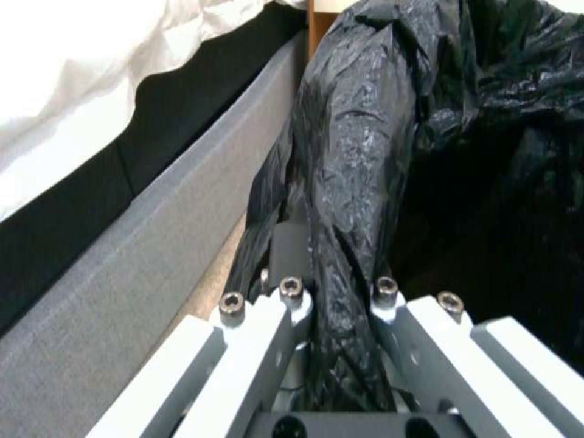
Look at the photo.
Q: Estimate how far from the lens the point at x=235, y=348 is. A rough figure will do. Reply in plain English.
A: 8 cm or so.
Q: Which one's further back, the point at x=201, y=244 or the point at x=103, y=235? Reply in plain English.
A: The point at x=201, y=244 is the farther one.
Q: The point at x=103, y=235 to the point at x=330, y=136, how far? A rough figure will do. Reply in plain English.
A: Close to 39 cm.
